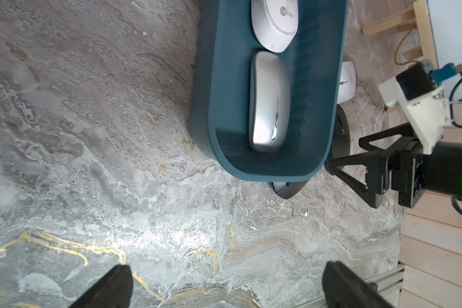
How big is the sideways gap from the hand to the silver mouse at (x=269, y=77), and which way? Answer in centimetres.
right by 5

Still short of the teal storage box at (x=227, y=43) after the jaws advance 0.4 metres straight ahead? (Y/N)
N

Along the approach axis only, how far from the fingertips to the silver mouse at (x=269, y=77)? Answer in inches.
7

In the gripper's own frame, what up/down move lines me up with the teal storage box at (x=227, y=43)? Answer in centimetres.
up by 8

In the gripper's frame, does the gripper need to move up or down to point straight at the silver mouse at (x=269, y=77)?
up

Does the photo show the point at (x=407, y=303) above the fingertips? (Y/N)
N

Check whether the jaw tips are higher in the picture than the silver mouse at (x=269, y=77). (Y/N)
N

